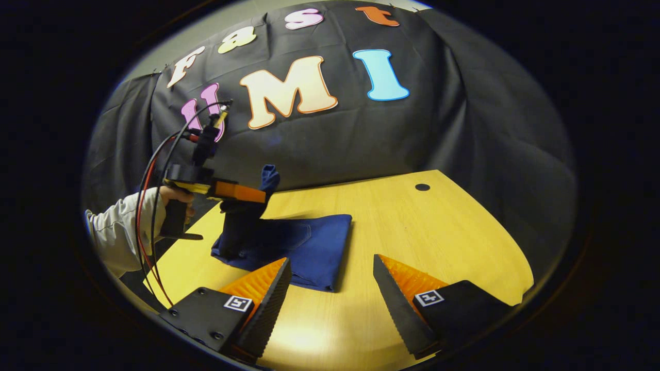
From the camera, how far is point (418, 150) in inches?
23.32

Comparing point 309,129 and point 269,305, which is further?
point 309,129

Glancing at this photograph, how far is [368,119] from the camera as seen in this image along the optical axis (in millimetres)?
559

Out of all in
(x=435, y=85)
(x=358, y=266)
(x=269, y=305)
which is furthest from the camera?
(x=435, y=85)

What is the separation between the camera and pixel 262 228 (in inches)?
17.68

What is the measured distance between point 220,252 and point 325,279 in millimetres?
285

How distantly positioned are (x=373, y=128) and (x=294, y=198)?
44.4cm

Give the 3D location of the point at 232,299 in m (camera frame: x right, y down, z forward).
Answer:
(-0.057, 0.072, 0.062)

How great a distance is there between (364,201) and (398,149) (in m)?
0.286

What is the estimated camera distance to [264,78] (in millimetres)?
502

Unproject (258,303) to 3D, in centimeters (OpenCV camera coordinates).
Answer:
(-4.3, 7.7, 6.8)

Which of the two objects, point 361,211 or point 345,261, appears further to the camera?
point 361,211

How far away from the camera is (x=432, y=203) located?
0.422 metres

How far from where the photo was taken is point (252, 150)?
0.649 meters

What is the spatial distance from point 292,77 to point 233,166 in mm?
536

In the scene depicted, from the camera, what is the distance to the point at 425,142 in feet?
1.879

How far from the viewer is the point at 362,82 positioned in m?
0.493

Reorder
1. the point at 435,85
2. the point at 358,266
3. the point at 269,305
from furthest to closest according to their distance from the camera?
1. the point at 435,85
2. the point at 358,266
3. the point at 269,305

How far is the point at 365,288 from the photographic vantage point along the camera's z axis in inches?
9.64

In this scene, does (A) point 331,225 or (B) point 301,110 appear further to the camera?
(B) point 301,110

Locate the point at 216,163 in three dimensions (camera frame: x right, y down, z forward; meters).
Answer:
(-0.578, -0.152, 0.683)

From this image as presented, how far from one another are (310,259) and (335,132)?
50.7 centimetres

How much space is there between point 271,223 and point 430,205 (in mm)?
473
